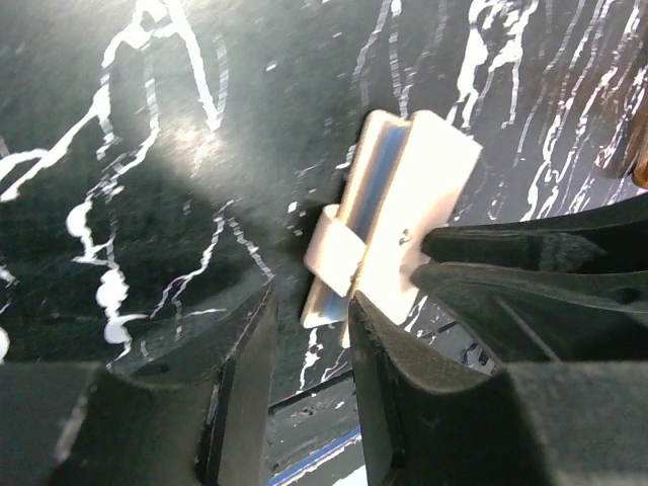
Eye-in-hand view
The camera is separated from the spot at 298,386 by 0.218 m.
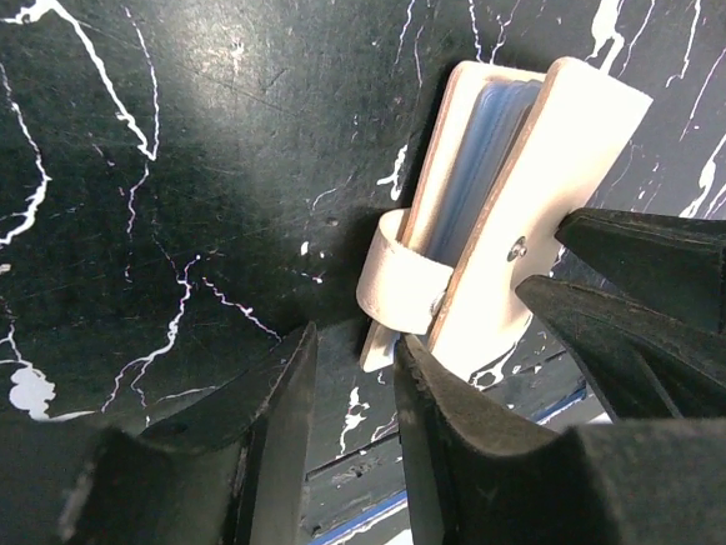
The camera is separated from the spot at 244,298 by 0.127 m.
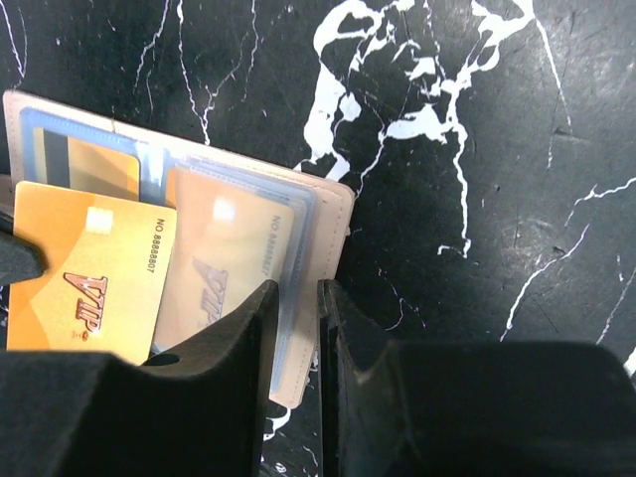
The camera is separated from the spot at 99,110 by 0.159 m.
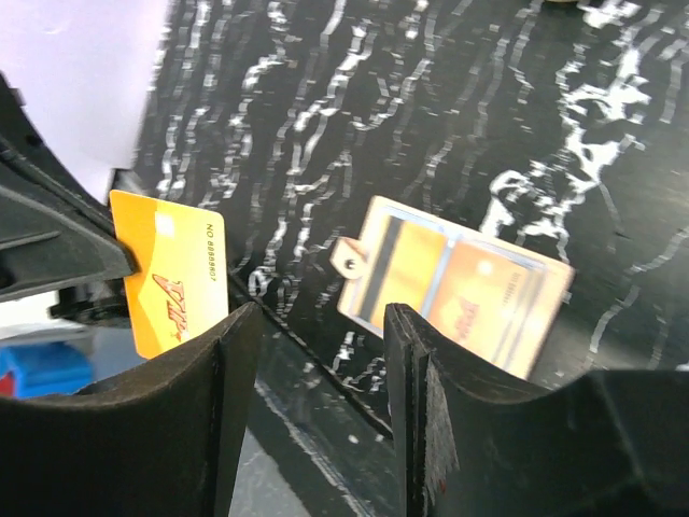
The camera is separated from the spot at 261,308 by 0.444 m.
